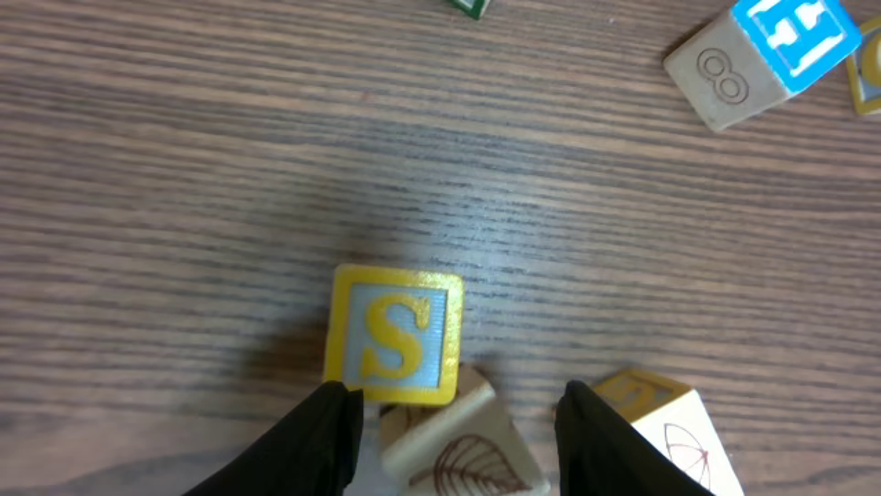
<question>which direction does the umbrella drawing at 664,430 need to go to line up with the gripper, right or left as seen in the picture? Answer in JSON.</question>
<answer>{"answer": "left"}</answer>
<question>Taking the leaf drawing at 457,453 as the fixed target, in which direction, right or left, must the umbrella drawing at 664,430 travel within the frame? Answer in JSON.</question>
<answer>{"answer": "left"}</answer>
